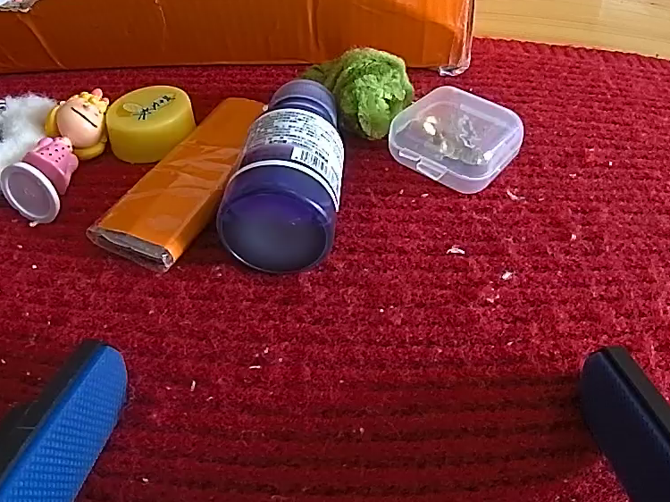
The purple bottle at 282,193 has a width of 1.0 inches.
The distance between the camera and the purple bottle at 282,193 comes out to 5.0 inches.
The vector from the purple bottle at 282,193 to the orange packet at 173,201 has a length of 1.4 inches.
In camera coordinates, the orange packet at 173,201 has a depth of 5.6 inches.
